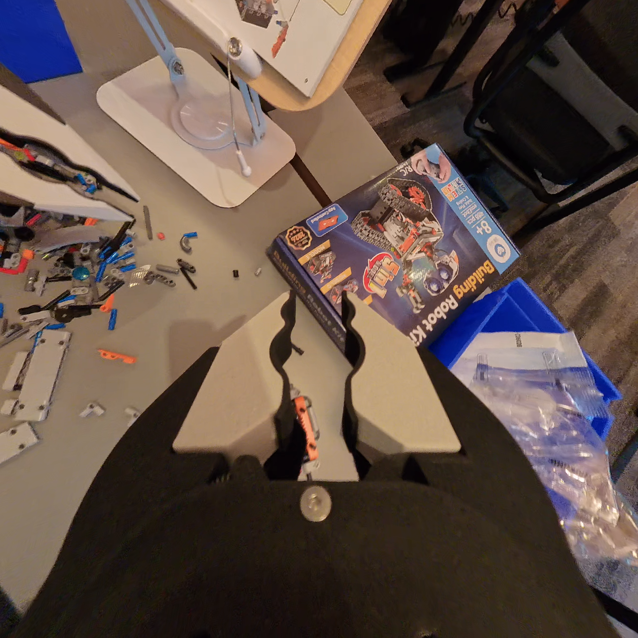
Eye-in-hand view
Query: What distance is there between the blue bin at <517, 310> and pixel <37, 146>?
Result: 52.8 cm or so.
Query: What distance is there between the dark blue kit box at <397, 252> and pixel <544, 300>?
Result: 164.9 cm or so.
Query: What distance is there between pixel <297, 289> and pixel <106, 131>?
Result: 31.5 cm or so.
